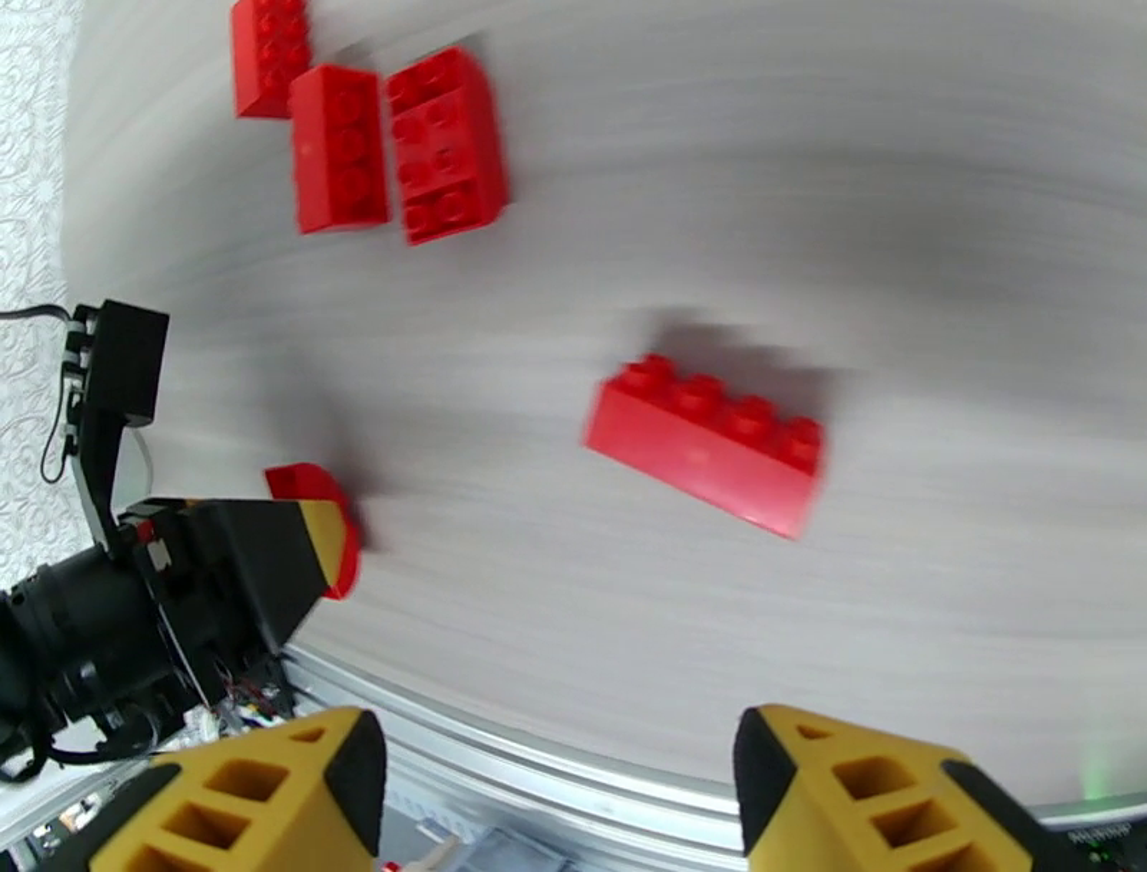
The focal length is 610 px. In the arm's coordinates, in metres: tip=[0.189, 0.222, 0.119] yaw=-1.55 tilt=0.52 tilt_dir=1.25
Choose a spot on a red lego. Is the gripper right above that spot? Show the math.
Red lego: at (723, 449)
Going straight down, the gripper lands at: (742, 503)
Gap right in the picture ≈ 0.000 m
Gap up in the picture ≈ 0.027 m
Picture right, in the arm's axes = (cos(yaw), sin(yaw)) = (cos(-1.55), sin(-1.55)) = (0.021, -1.000)
Picture up, in the arm's axes = (-sin(yaw), cos(yaw)) = (1.000, 0.021)
Move = gap right · picture right + gap up · picture up = 0.000 · (0.021, -1.000) + 0.027 · (1.000, 0.021) = (0.027, 0.001) m
Target = tip + move = (0.189, 0.222) + (0.027, 0.001) = (0.216, 0.223) m
Distance to move = √(0.027² + 0.001²) = 0.027 m
Lined up (within 0.02 m)? 0.027 ≥ 0.02, so no
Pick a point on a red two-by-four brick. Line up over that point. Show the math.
Red two-by-four brick: at (268, 29)
Going straight down, the gripper lands at: (742, 503)
Gap right in the picture ≈ -0.186 m
Gap up in the picture ≈ 0.187 m
Picture right, in the arm's axes = (cos(yaw), sin(yaw)) = (cos(-1.55), sin(-1.55)) = (0.021, -1.000)
Picture up, in the arm's axes = (-sin(yaw), cos(yaw)) = (1.000, 0.021)
Move = gap right · picture right + gap up · picture up = -0.186 · (0.021, -1.000) + 0.187 · (1.000, 0.021) = (0.183, 0.190) m
Target = tip + move = (0.189, 0.222) + (0.183, 0.190) = (0.372, 0.412) m
Distance to move = √(0.183² + 0.190²) = 0.264 m
Lined up already (within 0.02 m)? 0.264 ≥ 0.02, so no
